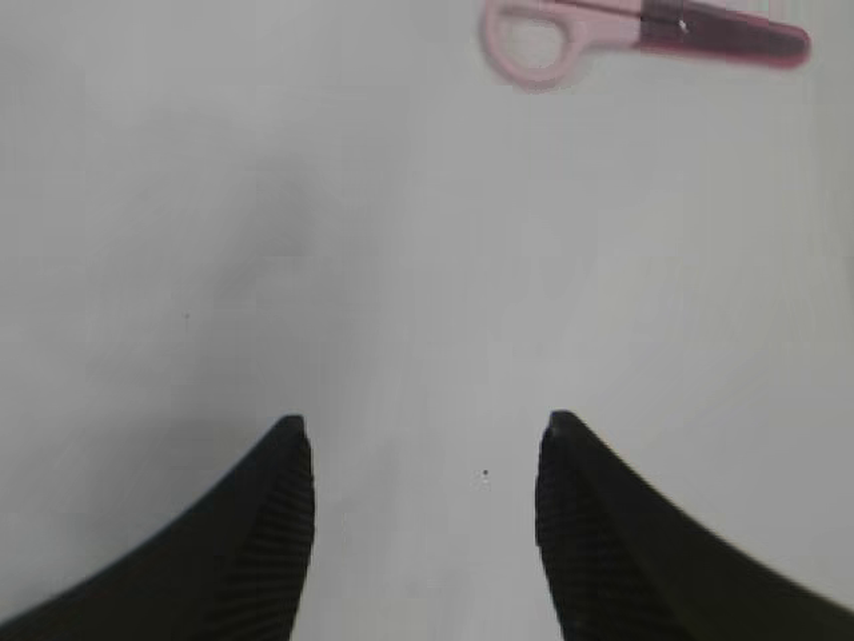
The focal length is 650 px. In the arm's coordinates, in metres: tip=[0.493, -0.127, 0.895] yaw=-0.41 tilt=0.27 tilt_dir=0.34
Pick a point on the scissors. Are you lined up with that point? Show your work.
Scissors: at (627, 30)
Where the gripper would land: (353, 295)
Error right in the image ≈ 0.095 m
Error up in the image ≈ 0.087 m
Image right, in the arm's axes = (cos(yaw), sin(yaw)) = (cos(-0.41), sin(-0.41)) = (0.917, -0.399)
Image up, in the arm's axes = (-sin(yaw), cos(yaw)) = (0.399, 0.917)
Move = error right × image right + error up × image up = 0.095 × (0.917, -0.399) + 0.087 × (0.399, 0.917) = (0.122, 0.042) m
New position = tip + move = (0.493, -0.127) + (0.122, 0.042) = (0.615, -0.085) m
Length of the move = √(0.122² + 0.042²) = 0.129 m
Lined up (within 0.02 m)? 0.129 ≥ 0.02, so no
